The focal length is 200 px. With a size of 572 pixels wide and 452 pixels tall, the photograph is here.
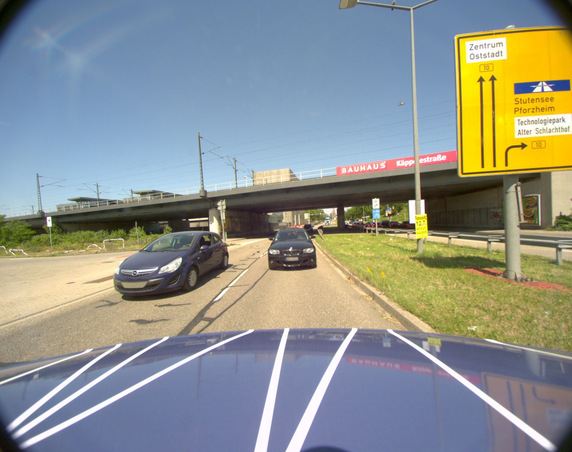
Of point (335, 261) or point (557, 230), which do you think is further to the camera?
point (557, 230)

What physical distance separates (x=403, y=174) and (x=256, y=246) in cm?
1605

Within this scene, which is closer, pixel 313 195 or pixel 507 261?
pixel 507 261

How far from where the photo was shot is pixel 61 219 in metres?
44.9

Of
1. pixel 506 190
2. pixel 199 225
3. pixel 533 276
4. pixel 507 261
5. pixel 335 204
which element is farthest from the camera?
pixel 199 225

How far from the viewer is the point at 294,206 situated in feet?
126

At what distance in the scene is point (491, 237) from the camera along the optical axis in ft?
56.1

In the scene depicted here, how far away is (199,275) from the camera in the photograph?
17.8 ft

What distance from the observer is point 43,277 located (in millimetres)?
8726

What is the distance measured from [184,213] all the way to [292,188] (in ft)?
88.5

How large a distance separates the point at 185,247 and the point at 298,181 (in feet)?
62.4

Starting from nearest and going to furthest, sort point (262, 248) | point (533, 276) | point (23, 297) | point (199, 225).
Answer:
point (533, 276)
point (23, 297)
point (262, 248)
point (199, 225)

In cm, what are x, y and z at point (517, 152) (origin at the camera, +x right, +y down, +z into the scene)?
(482, -158, 420)

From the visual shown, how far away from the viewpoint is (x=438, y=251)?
9289mm

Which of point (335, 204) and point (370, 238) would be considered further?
point (335, 204)

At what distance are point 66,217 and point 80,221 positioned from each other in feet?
10.0

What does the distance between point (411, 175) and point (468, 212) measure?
12.5 meters

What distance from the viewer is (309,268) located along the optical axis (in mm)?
6748

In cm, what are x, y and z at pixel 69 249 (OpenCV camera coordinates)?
(-2370, 234, 2189)

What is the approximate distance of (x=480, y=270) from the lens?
6.00 meters

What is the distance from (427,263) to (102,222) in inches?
2800

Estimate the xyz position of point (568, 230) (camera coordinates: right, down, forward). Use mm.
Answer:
(22115, 139, 15767)

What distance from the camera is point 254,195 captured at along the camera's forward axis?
2828cm
